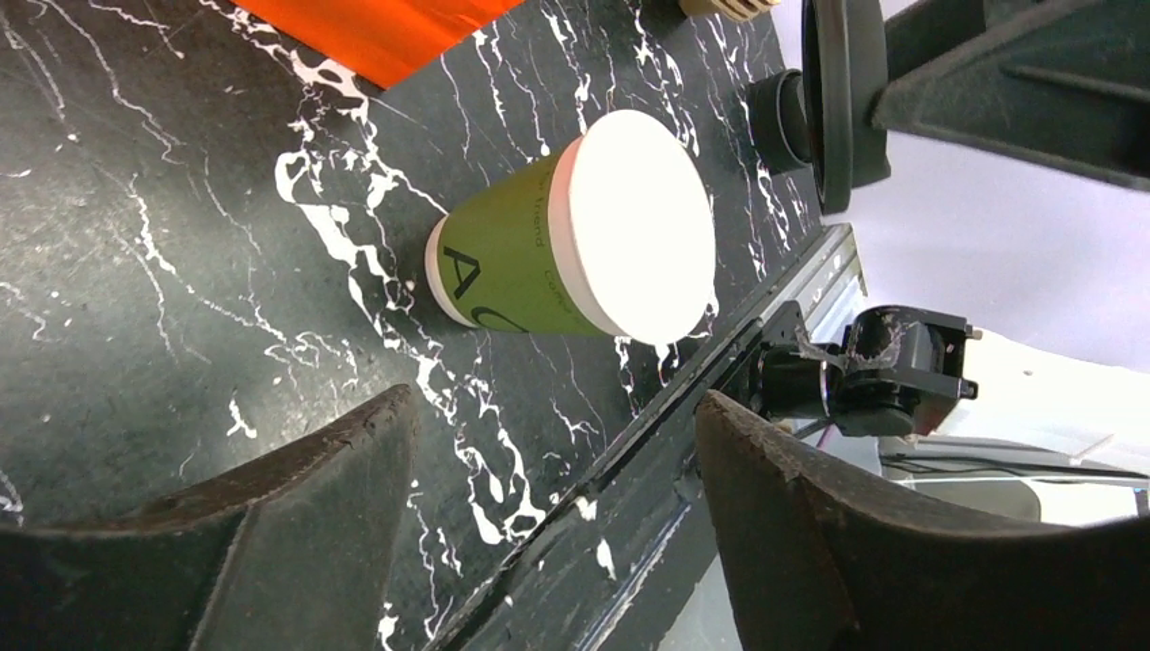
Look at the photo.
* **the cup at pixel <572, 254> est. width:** 74 millimeters.
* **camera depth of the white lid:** 213 millimeters.
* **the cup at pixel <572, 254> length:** 112 millimeters.
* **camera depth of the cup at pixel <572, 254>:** 193 millimeters.
